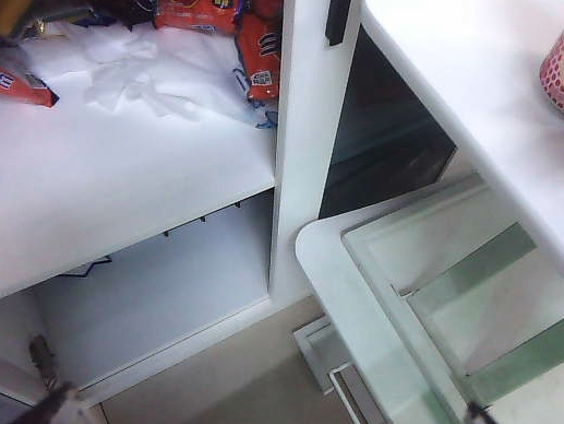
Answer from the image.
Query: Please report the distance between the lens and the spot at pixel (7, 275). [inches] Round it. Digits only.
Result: 23
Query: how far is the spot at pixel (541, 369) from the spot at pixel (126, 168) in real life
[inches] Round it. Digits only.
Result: 22
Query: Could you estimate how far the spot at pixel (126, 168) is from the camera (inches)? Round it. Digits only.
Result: 26
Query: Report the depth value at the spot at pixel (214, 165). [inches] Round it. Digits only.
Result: 26
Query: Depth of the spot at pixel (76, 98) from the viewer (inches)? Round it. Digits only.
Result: 28
